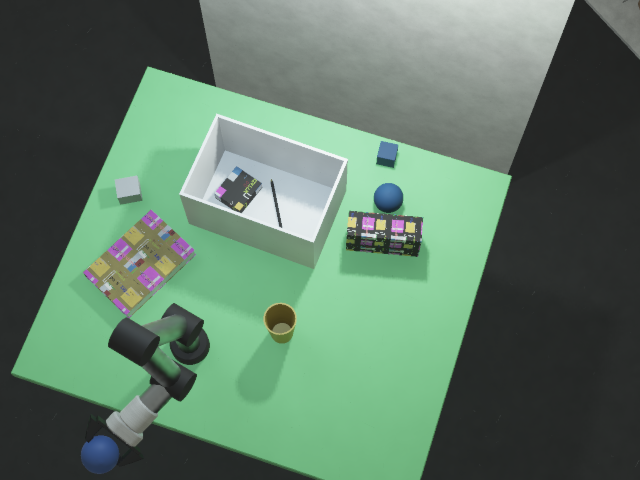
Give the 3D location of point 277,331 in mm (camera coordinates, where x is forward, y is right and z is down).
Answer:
(2333, -91, 196)

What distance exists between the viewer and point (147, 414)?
82.38 inches

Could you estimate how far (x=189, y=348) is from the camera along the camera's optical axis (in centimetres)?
225.1

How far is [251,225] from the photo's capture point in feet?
7.464

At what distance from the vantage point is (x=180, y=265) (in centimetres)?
237.4

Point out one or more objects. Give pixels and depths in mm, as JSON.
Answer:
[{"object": "box", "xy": [238, 190], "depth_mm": 2418}, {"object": "cup", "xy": [280, 322], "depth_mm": 2336}]

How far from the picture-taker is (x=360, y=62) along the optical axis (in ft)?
9.391

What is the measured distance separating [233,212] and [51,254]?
113.3cm

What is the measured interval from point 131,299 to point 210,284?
0.568ft

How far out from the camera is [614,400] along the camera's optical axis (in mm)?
3040

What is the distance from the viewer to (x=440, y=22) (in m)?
2.566

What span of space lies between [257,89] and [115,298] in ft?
3.522

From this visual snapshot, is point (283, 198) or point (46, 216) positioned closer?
point (283, 198)

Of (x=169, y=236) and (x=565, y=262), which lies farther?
(x=565, y=262)

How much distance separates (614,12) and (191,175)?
1.788m

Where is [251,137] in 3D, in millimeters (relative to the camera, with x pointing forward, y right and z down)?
(2361, -149, -222)

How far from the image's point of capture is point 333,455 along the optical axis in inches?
88.33

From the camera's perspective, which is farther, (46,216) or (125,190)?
(46,216)
